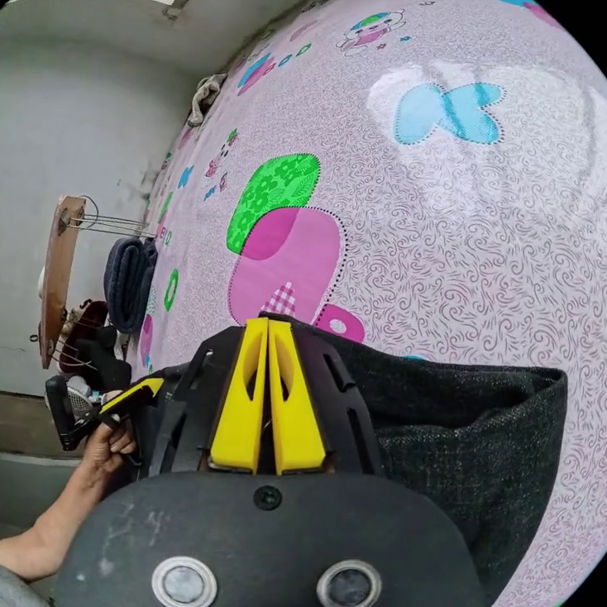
> Find the distance between the spot at pixel x=131, y=141 and the camera. Use centimetres. Answer in JSON.
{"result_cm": 86.9}
> Need depth of the spot at pixel x=347, y=398 from the camera. Use centimetres. Answer in JSON.
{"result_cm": 7.7}
> Say the depth of the spot at pixel x=196, y=431. Use centimetres. Answer in JSON.
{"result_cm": 5.8}
> How far away does the spot at pixel x=168, y=308 sit from the point where this was shot? Use centimetres. Answer in JSON.
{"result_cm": 38.0}
